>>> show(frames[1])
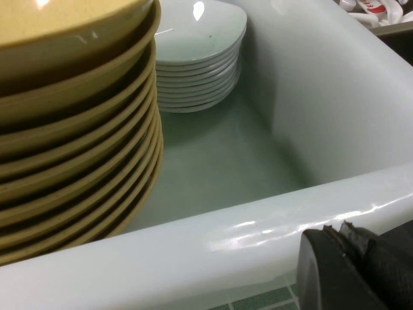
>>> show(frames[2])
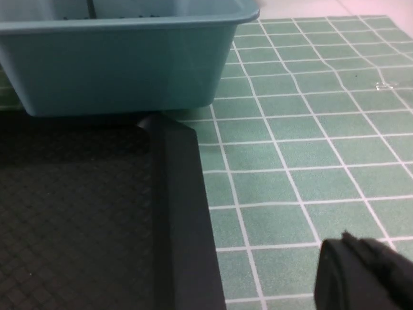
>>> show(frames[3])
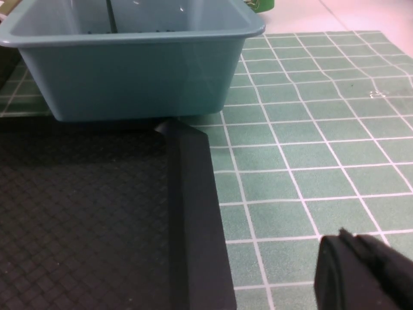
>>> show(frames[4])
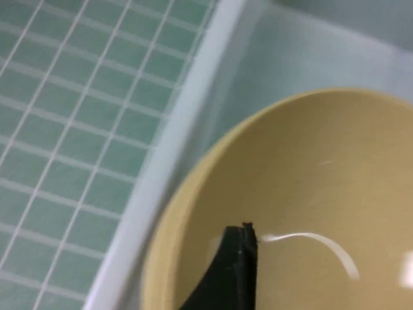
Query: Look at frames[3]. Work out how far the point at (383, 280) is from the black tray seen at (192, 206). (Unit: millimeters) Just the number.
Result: 197
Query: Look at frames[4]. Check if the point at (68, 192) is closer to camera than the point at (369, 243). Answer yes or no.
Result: No
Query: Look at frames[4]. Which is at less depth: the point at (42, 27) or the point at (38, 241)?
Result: point at (38, 241)
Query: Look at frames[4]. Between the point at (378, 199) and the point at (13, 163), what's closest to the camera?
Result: point at (378, 199)
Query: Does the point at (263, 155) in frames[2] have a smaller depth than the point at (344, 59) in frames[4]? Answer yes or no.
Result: Yes
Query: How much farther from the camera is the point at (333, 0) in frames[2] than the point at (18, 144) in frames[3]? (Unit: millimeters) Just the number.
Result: 337
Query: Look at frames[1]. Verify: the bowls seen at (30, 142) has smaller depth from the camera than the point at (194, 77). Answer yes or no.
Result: Yes
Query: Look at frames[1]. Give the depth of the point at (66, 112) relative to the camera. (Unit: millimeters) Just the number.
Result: 169
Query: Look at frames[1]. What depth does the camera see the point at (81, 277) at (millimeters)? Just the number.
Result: 156
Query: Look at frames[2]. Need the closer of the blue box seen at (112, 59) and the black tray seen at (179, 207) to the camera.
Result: black tray
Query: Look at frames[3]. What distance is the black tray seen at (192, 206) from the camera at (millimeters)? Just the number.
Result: 279
